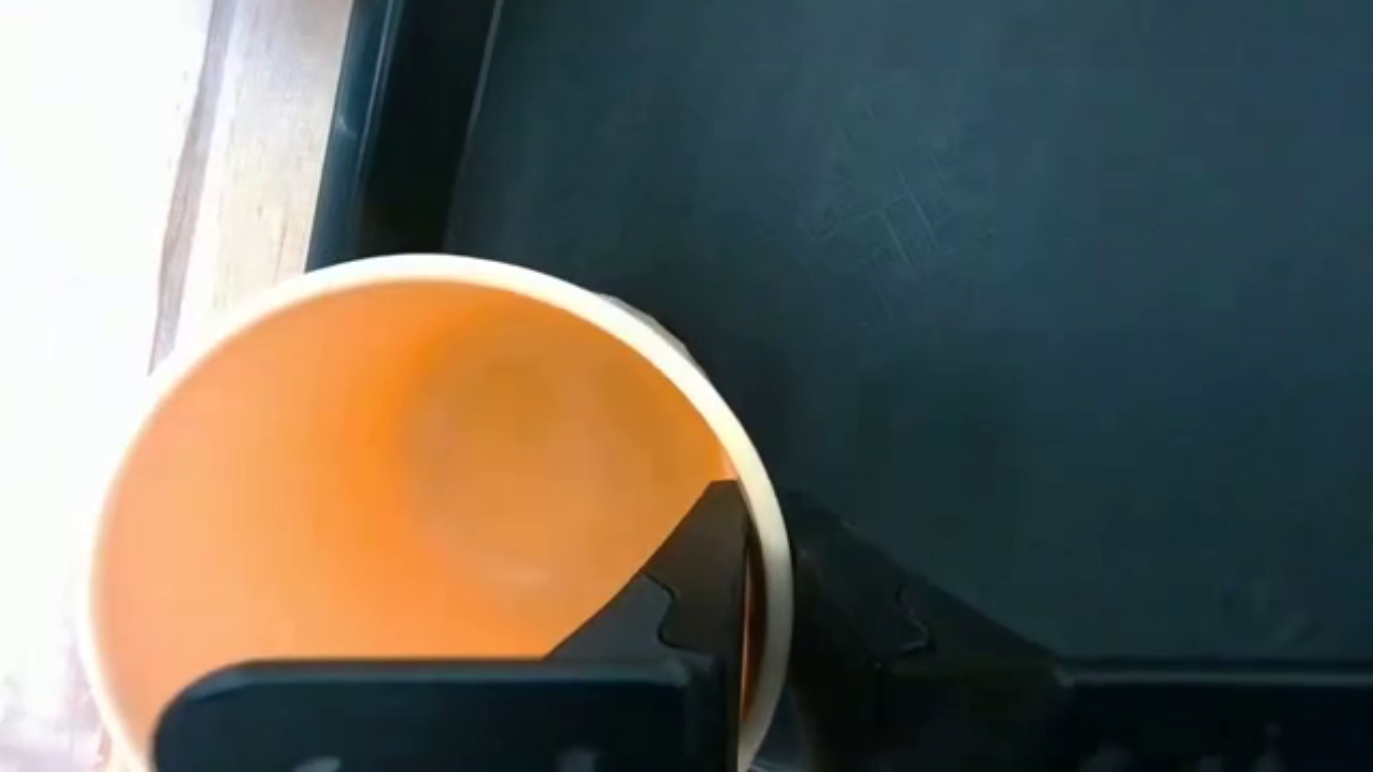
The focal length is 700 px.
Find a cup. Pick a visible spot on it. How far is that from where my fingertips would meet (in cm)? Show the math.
Where the fingertips would meet: at (756, 514), depth ≈ 11.0 cm
Cup: at (421, 457), depth ≈ 14.4 cm
Forward = object depth − fingertip depth = 14.4 − 11.0 = 3.4 cm
Right of the fingertips ≈ -6.6 cm
Down from the fingertips ≈ -0.6 cm
Straight-line distance = √(forward² + right² + down²) = √(3.4² + (-6.6)² + (-0.6)²) = 7.4 cm
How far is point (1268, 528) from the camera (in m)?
0.171
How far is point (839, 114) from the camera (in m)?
0.162
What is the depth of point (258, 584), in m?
0.113
